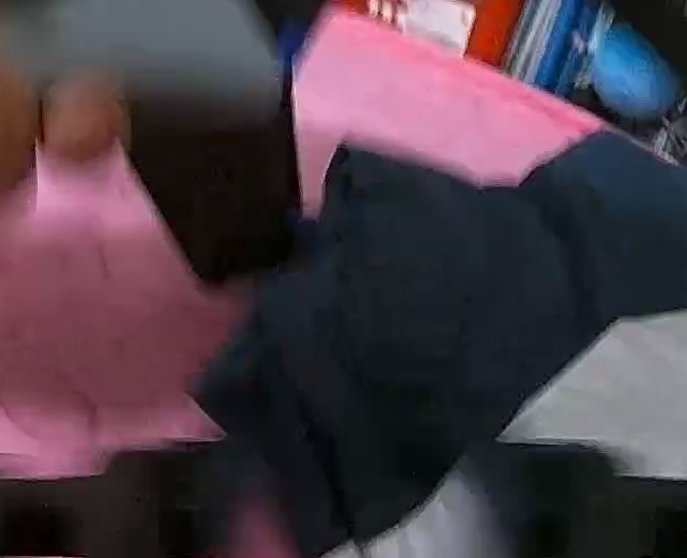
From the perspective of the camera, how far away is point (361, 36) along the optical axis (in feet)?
2.119

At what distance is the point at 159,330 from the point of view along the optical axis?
0.237 m

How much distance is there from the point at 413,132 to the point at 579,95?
7.17 inches

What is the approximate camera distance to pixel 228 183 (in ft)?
0.685

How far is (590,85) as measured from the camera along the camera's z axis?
1.833 ft

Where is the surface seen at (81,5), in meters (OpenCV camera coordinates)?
(-0.050, -0.051, 0.141)

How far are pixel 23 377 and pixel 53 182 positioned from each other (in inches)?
4.53

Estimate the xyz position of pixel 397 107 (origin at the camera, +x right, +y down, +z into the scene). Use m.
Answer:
(0.034, -0.110, 0.507)

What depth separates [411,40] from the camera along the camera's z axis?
0.622 meters

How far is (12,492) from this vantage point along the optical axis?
82 mm

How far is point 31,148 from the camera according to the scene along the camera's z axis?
149 mm

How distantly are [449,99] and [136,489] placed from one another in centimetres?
50.2

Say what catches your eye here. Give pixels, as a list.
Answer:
- garment [456, 298]

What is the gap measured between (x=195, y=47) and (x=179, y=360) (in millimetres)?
102

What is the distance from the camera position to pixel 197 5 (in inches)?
6.05
